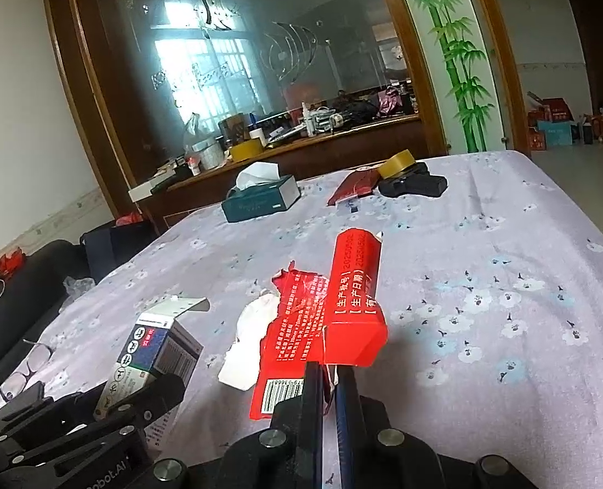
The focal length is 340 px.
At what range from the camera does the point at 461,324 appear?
0.754 ft

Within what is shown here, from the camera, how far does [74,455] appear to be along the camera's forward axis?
8.6cm

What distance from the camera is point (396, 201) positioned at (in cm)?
51.7

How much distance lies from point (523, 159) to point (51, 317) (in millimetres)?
1636

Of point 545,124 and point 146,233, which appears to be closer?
point 146,233

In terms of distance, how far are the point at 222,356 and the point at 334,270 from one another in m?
0.20

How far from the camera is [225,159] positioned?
1187 mm

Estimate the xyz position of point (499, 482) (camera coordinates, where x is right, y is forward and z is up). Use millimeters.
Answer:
(43, 49, -50)

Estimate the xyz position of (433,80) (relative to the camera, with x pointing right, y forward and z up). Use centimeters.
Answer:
(39.5, 89.7, 52.1)

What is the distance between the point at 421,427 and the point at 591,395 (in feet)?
0.36

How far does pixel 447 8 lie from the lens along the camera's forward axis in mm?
764

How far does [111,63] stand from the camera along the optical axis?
1.25 meters

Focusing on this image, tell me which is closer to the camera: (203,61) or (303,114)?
(303,114)

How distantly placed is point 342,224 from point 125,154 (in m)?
1.27

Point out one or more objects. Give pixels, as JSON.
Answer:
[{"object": "torn red package", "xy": [323, 327]}]

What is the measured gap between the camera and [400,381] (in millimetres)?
203

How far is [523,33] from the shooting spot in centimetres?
285.2

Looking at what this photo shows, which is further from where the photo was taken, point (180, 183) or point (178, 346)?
point (180, 183)
